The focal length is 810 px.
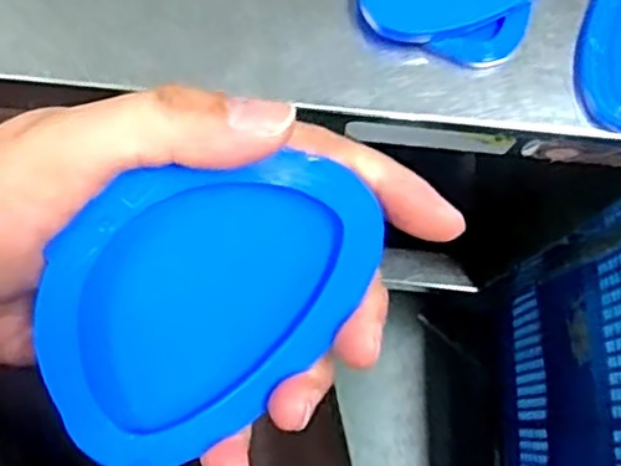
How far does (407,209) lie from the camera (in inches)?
8.13

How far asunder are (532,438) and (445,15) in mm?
779

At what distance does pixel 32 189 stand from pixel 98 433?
0.07 m

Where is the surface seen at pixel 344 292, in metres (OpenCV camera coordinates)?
(0.009, 0.015, 0.210)

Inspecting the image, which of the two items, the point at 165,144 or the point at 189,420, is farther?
the point at 189,420

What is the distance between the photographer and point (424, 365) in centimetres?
105.6

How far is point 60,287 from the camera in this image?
20.0 centimetres

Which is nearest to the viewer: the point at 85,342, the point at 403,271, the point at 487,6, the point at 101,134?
the point at 101,134

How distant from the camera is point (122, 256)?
20.7 centimetres

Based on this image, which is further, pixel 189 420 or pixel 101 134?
pixel 189 420

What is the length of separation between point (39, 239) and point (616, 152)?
0.28m

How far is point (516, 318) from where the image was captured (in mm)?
1008

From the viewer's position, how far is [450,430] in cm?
103.5

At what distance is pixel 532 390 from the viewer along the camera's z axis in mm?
994

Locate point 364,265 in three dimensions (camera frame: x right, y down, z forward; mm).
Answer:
(14, 8, 208)

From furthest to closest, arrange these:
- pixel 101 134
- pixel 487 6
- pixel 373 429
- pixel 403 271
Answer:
1. pixel 373 429
2. pixel 403 271
3. pixel 487 6
4. pixel 101 134

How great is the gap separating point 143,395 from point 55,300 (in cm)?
3.5

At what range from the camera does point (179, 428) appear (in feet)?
0.71

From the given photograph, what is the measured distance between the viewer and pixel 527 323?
1.00 metres

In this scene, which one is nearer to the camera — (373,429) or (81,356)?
(81,356)

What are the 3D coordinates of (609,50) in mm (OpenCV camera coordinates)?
(137, -84, 369)

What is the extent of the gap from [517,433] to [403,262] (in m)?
0.30
